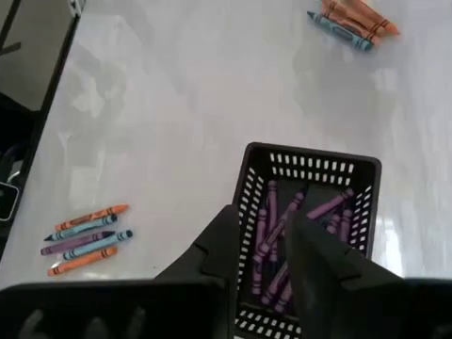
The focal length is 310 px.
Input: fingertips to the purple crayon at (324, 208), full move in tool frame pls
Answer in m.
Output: Right by 0.073 metres, then down by 0.077 metres, then forward by 0.155 metres.
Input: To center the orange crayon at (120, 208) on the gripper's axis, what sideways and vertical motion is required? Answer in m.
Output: Left by 0.139 metres, then down by 0.106 metres.
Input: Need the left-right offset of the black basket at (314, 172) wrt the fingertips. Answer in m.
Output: Right by 0.063 metres.
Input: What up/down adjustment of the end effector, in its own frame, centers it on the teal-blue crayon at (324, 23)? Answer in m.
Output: Up by 0.092 metres.
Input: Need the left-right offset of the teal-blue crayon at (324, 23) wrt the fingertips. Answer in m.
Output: Right by 0.096 metres.
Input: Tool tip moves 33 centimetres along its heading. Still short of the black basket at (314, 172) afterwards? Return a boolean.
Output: False
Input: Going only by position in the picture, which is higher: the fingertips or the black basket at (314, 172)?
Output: The black basket at (314, 172).
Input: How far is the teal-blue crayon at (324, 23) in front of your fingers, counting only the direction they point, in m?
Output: 0.300 metres.
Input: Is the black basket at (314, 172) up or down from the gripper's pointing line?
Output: Down.
